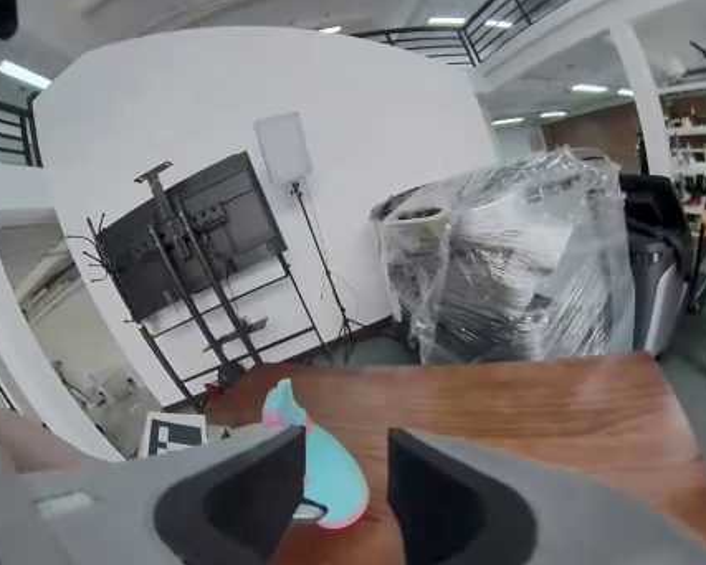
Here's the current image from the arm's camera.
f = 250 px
Point (412,142) and point (222,189): which one is nearer to the camera?
A) point (222,189)
B) point (412,142)
=> A
distance from camera to point (267,109)?
A) 0.62 m
B) 1.51 m
C) 0.97 m
D) 0.40 m
=> B
Find the depth of point (400,334).
A) 1.77 m
B) 3.60 m
=> A
